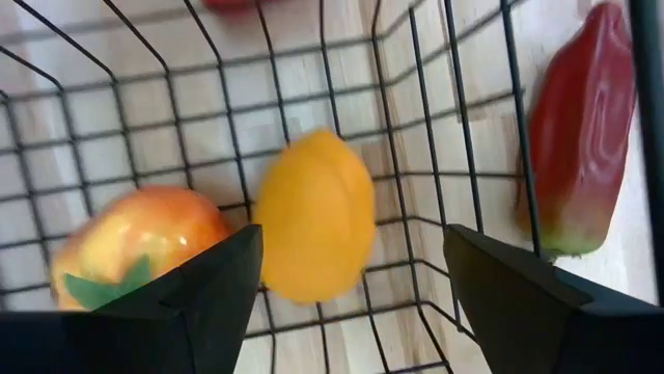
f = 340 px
[request] What is the remaining forward travel for the fingers to reach the red fruit located at (584, 107)?
[reply] ~6.8 centimetres
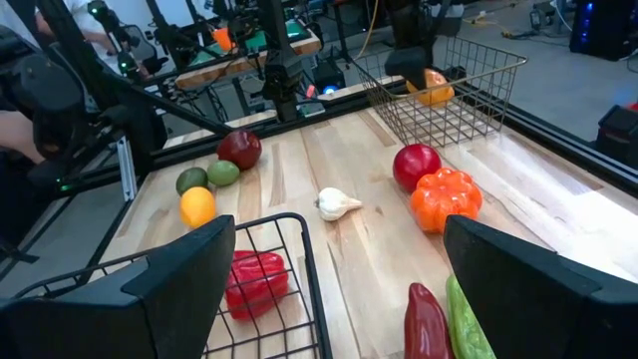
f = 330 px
[request] What is the remaining forward travel for the fingers to reach the garlic?
[reply] ~30.7 centimetres
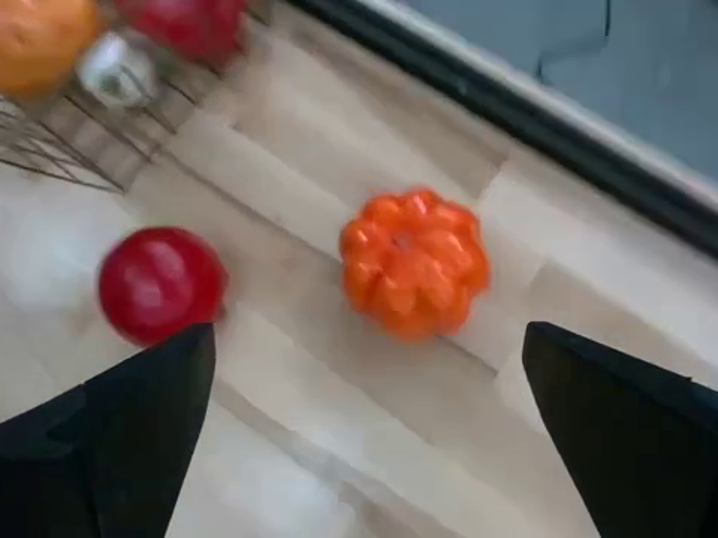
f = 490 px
[request] What is the remaining forward travel for the fingers to reach the orange pumpkin located at (413, 253)?
[reply] ~13.3 centimetres
